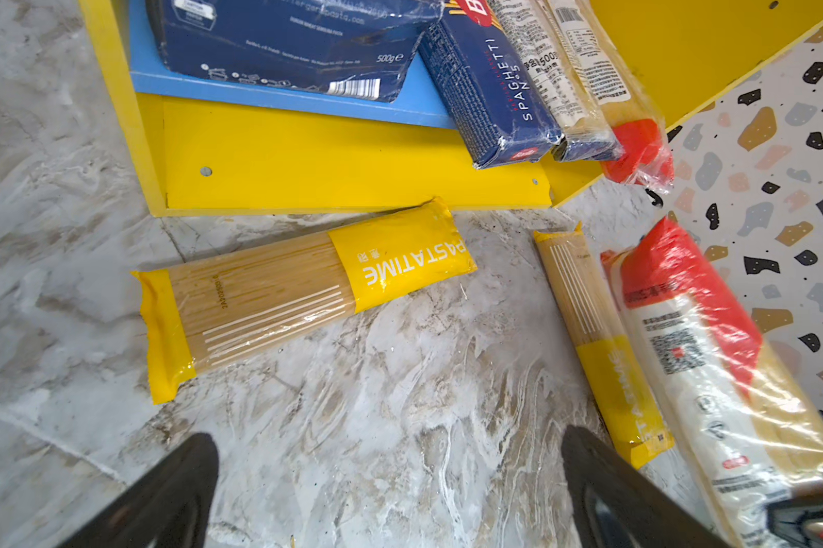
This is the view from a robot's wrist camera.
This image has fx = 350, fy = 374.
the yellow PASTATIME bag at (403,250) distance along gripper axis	10 inches
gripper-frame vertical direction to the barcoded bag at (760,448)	down
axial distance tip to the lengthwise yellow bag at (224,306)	6 inches
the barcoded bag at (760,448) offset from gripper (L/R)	right by 9 inches
